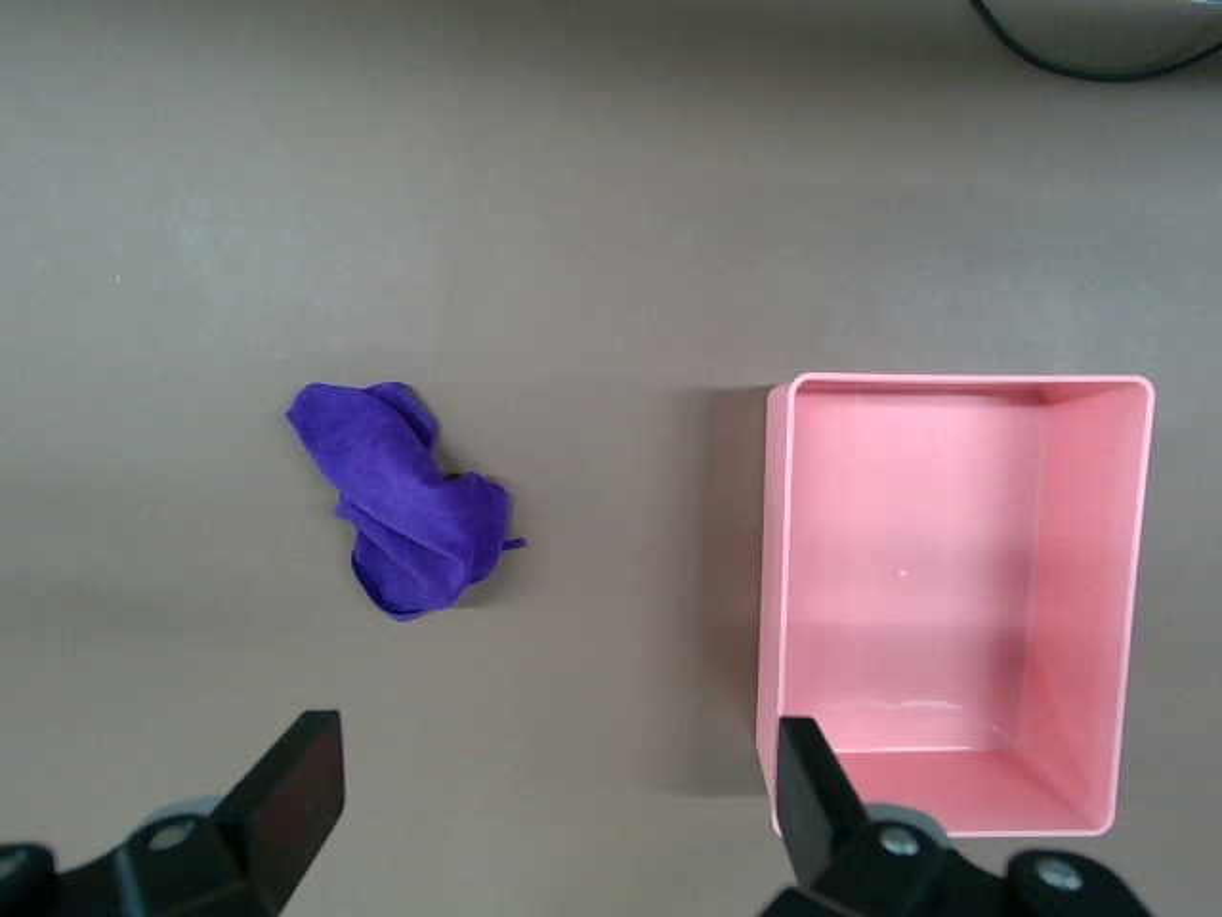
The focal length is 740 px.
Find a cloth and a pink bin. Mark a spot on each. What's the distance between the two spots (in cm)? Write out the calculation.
Cloth: pixel (430, 526), depth ≈ 50.8 cm
Pink bin: pixel (951, 516), depth ≈ 58.2 cm
Gap across the image ≈ 39.3 cm
Depth gap = 58.2 − 50.8 = 7.4 cm
Total distance = √(gap across the image² + depth gap²) = √(39.3² + 7.4²) = 40.0 cm
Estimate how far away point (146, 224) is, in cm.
54.3
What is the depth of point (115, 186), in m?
0.539
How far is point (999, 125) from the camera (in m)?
0.549
